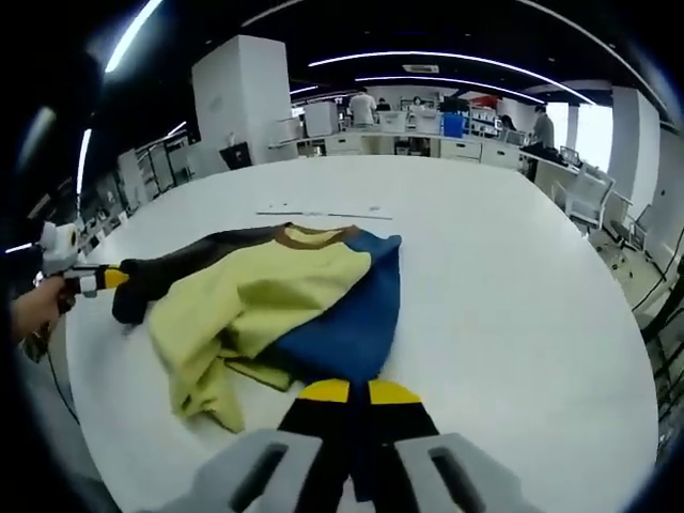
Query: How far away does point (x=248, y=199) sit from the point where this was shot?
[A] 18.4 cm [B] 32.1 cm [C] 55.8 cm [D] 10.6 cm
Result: [C] 55.8 cm
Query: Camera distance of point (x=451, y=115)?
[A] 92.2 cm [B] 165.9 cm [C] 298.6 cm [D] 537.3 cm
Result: [B] 165.9 cm
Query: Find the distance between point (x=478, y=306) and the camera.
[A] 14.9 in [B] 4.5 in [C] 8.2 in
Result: [C] 8.2 in
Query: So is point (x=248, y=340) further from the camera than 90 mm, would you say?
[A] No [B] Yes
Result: [B] Yes
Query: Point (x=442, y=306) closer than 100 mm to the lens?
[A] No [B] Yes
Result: [A] No
